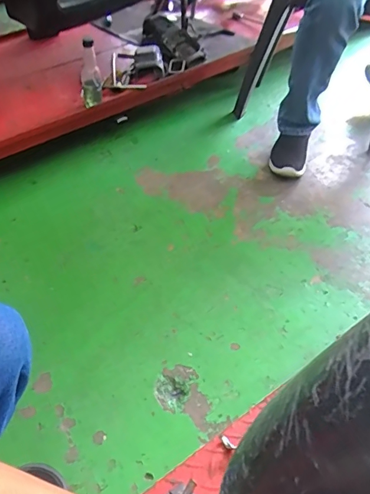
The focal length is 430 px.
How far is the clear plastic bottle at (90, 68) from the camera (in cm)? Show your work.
Opposite edges: (88, 36), (92, 107)
Actual span ≈ 20.0 cm
Span in pixels = sqrt((92 - 88)^2 + (107 - 36)^2) = 71 px
Depth = focal length * actual span / span in pixels = 430 * 20.0 / 71 = 121.1 cm
